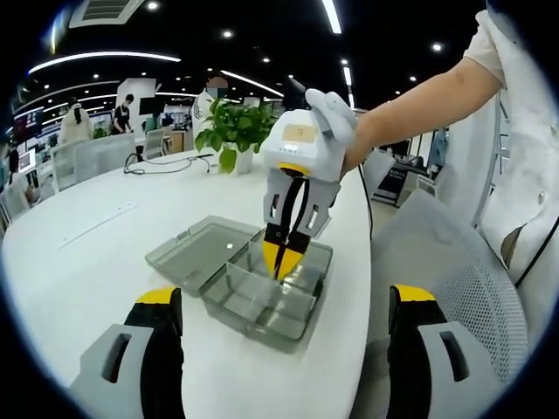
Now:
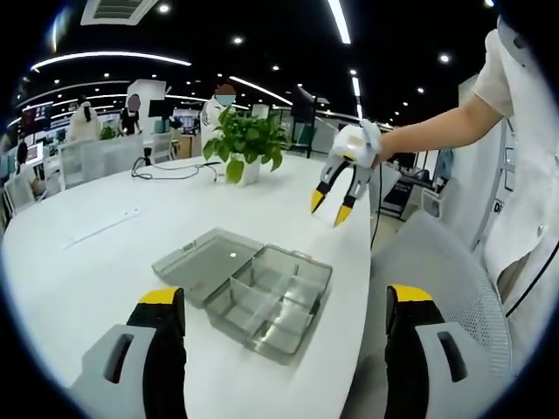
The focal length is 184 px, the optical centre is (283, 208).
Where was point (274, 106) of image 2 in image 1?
[265, 99]
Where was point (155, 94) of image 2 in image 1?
[146, 92]
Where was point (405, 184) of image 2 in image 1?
[400, 171]
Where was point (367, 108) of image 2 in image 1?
[357, 96]
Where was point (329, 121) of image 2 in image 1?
hidden
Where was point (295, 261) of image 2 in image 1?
hidden
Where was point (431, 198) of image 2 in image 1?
[426, 184]
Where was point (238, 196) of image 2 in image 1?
[231, 185]
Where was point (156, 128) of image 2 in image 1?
[148, 126]
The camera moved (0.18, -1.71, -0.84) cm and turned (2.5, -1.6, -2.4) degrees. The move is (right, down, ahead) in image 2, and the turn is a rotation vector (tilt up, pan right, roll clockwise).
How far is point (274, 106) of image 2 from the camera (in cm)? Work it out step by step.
In image 1: (265, 99)
Lens distortion: too large to triangulate
Estimated depth ≈ 519.4 cm
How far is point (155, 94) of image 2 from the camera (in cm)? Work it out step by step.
In image 1: (146, 92)
Lens distortion: too large to triangulate
Estimated depth ≈ 341.9 cm
